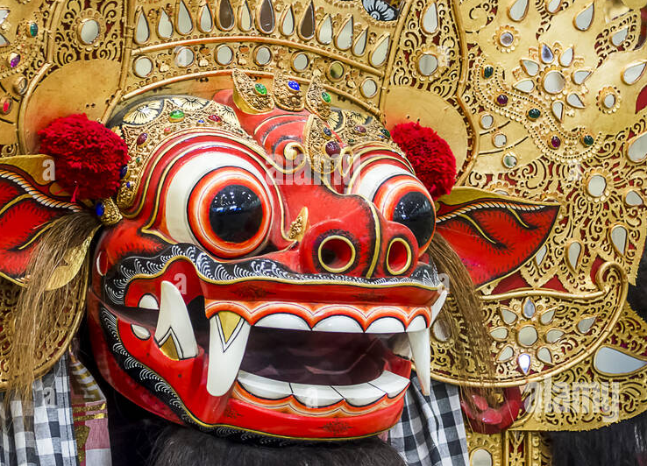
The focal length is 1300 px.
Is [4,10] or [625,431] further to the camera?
[625,431]

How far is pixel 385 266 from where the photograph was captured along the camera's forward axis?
80.9 inches

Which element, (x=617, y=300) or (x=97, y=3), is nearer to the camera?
(x=97, y=3)

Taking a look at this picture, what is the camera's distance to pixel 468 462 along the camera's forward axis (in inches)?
98.3

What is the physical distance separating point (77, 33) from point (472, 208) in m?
0.79

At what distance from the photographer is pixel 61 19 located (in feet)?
6.70

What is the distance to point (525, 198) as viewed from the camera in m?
2.42

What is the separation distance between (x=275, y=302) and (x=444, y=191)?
472 millimetres

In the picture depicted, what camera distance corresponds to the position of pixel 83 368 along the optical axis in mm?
2163

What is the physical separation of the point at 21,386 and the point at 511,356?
0.93m

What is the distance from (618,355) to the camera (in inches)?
99.9

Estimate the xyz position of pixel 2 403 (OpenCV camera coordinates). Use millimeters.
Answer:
(-514, 273, 2089)

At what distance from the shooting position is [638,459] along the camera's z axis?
261cm

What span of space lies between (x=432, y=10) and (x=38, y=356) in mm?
914

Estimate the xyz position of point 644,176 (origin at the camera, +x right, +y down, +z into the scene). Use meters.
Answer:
(0.61, -0.11, 2.47)

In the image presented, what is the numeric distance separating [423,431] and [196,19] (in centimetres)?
88

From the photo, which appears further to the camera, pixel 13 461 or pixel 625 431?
pixel 625 431

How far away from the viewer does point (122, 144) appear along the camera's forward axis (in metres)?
2.06

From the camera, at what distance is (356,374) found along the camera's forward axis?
213 cm

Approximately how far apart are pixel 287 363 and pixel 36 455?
1.41 feet

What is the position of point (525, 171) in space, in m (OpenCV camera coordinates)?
(0.38, -0.12, 2.43)
